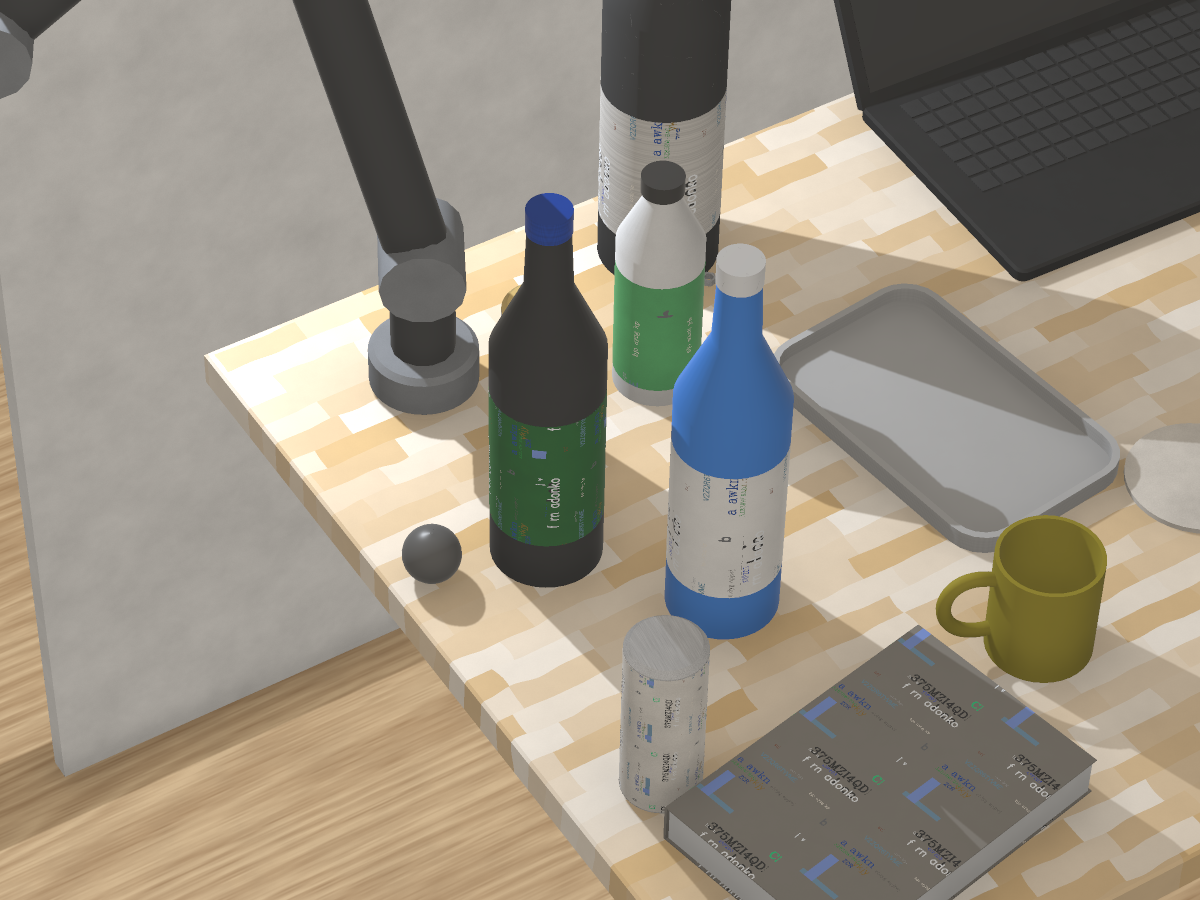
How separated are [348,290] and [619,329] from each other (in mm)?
676

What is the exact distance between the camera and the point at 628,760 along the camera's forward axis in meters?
2.38

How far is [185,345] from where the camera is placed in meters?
3.19

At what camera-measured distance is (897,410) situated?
2.65 metres

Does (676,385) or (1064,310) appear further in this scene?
(1064,310)

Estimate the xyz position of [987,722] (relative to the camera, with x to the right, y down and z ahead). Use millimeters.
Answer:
(245, 172, 2419)

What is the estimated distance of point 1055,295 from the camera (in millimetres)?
2745

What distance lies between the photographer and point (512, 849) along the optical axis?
3.41 m

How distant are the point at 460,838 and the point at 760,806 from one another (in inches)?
42.67

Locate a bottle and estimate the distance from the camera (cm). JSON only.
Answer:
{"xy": [729, 464], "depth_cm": 239.1}

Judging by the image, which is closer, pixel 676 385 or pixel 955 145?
pixel 676 385

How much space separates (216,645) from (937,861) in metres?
1.26

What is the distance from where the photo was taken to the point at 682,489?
7.966ft

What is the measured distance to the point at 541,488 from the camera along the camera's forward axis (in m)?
2.47

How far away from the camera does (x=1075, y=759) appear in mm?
2398

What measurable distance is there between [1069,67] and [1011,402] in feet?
1.18

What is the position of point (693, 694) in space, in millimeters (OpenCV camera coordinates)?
(57, 148, 2326)

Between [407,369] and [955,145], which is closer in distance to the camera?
[407,369]
